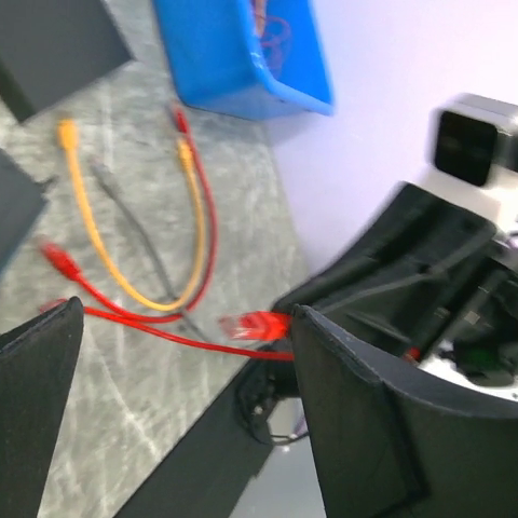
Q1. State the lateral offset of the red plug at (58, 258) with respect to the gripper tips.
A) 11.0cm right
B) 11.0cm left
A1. B

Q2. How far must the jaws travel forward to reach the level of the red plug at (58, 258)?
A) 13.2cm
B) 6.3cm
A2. A

